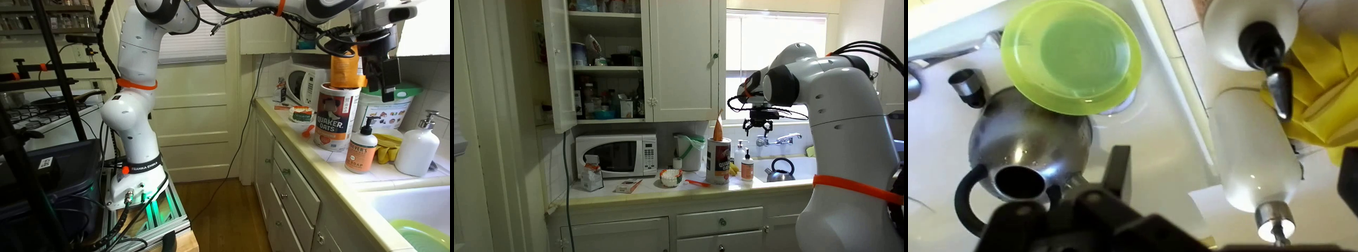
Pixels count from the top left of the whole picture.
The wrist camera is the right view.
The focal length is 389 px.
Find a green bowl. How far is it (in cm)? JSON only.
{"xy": [1073, 54], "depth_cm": 54.2}
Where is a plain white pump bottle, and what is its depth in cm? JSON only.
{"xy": [1258, 149], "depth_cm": 36.5}
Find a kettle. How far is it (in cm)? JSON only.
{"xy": [1031, 140], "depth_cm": 58.5}
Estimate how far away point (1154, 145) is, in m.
0.715
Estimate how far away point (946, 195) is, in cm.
76.9
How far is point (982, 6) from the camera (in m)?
0.389
